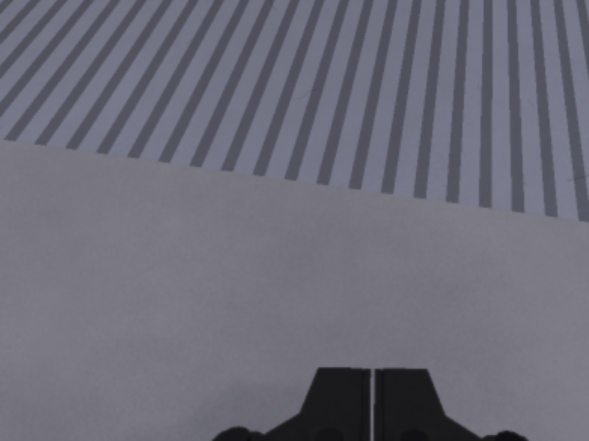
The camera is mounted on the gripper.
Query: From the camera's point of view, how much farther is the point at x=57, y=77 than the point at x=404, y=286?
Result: ~0.077 meters
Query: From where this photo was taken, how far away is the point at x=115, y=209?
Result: ~0.216 meters
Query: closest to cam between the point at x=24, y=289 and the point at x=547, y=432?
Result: the point at x=547, y=432
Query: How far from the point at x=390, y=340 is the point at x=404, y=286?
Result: ~0.021 meters
